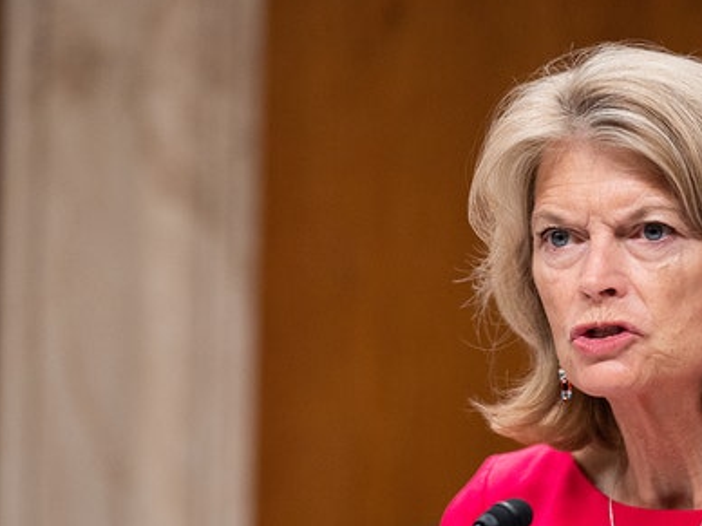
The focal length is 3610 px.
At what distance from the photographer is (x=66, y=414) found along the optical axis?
893cm

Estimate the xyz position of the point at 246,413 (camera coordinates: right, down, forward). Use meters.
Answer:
(-0.25, 0.37, 8.80)

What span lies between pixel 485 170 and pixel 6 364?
404 centimetres

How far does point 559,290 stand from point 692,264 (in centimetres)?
20

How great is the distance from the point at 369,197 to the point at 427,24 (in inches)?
17.2

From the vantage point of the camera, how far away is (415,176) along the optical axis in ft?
28.3

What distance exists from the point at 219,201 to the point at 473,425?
2.75 feet

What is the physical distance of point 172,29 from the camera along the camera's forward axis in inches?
345

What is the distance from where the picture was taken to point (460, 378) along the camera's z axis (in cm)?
859

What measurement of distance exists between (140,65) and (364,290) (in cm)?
77

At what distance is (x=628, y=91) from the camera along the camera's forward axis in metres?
4.69

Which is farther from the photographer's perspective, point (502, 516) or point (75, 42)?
point (75, 42)

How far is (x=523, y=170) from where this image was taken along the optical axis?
16.3 feet

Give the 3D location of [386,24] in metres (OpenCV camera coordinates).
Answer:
(0.08, -0.57, 8.64)

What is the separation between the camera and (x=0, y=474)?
8.98 m

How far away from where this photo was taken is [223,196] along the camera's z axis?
8788 millimetres

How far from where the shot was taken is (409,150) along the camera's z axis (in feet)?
28.2

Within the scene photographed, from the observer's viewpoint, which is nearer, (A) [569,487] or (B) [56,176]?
(A) [569,487]

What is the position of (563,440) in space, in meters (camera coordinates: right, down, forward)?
(0.31, 0.26, 5.28)

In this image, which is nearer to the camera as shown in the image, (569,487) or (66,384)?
(569,487)

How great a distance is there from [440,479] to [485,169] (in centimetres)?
358
